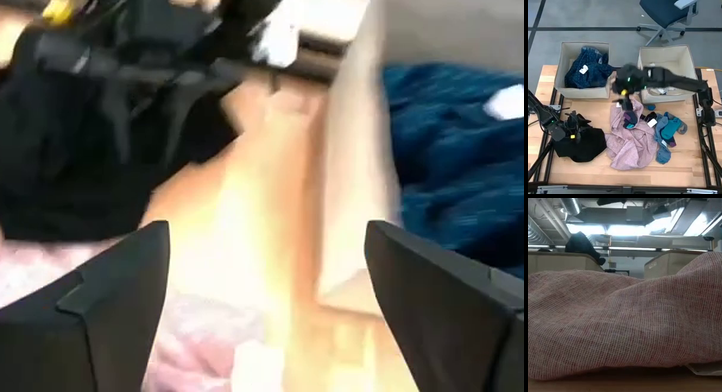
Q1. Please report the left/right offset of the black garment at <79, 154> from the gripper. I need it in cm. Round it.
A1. Left by 17 centimetres

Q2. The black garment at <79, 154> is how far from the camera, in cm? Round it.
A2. 40 centimetres

